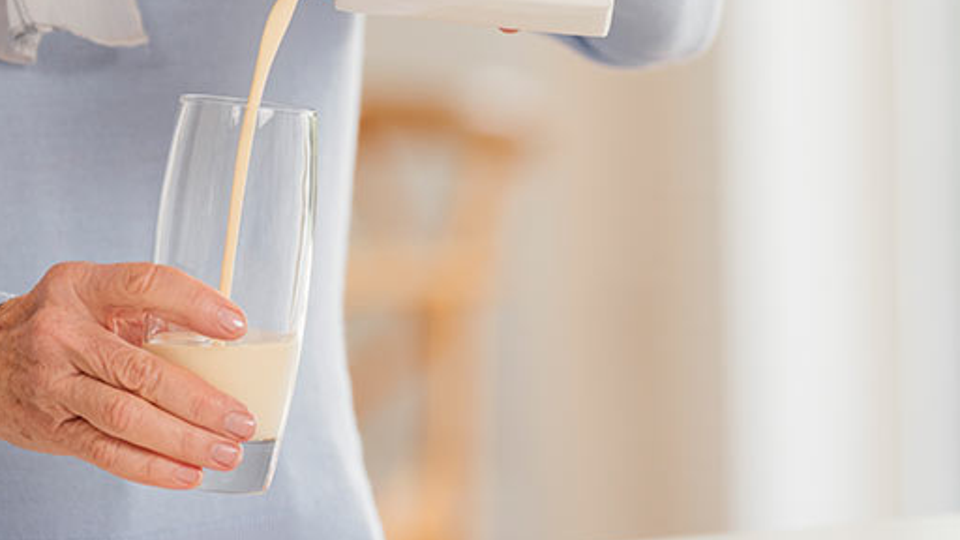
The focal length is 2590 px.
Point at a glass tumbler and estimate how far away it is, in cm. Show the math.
Position in the image: (255, 263)
Edge pixels: (237, 102), (252, 492)
Size in the image = sqrt((252 - 237)^2 + (492 - 102)^2) = 390 px
Real size ≈ 15.8 cm
Distance from the camera = focal length * real size / size in the image = 2590 * 15.8 / 390 = 104.9 cm
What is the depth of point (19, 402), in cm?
106.1
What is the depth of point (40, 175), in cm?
126.9
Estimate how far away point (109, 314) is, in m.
1.031
